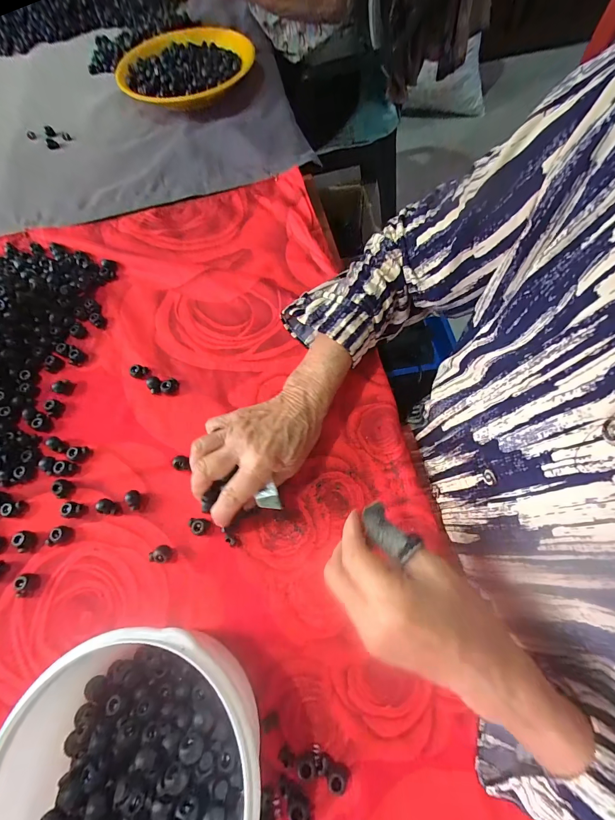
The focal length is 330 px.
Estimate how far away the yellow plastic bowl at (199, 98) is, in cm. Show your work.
Edges: (115, 83), (255, 55)
Actual size ~ 24.8 cm
Size in the image = sqrt((255 - 115)**2 + (83 - 55)**2) = 143 px
Depth = focal length * actual size / size in the image = 330 * 24.8 / 143 = 57.2 cm
